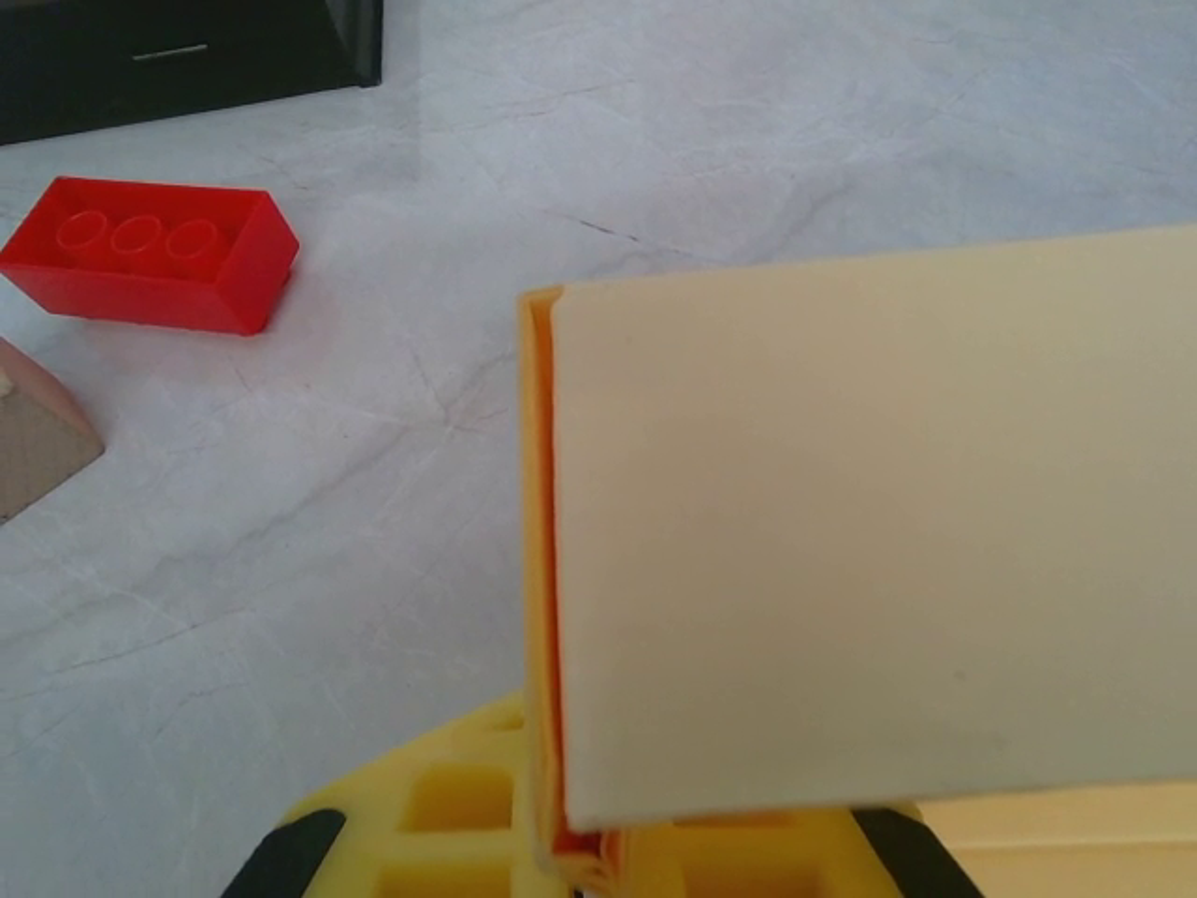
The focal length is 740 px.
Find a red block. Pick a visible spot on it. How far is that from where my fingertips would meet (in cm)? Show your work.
Where the fingertips would meet: at (594, 729), depth ~ 9.3 cm
Red block: at (118, 251), depth ~ 18.0 cm
Ahead = object depth - fingertip depth = 18.0 - 9.3 = 8.7 cm
Right of the fingertips ~ -11.7 cm
Down from the fingertips ~ -8.5 cm
Distance = sqrt(ahead**2 + right**2 + down**2) = sqrt(8.7**2 + (-11.7)**2 + (-8.5)**2) = 16.9 cm
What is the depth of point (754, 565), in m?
0.046
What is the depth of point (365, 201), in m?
0.212
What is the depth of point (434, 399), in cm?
17.6
